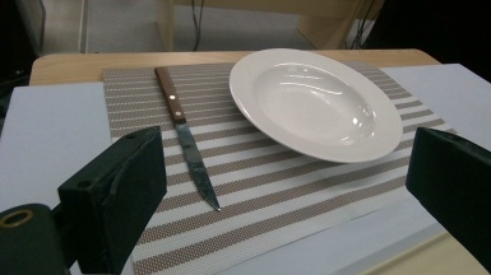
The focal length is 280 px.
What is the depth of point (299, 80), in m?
0.385
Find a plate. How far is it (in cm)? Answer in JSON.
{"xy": [315, 102], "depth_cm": 36.8}
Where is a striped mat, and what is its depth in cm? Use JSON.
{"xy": [274, 186], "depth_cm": 26.6}
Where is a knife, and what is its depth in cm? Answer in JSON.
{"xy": [185, 145], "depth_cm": 27.4}
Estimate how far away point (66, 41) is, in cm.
163.9
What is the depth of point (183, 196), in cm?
23.7
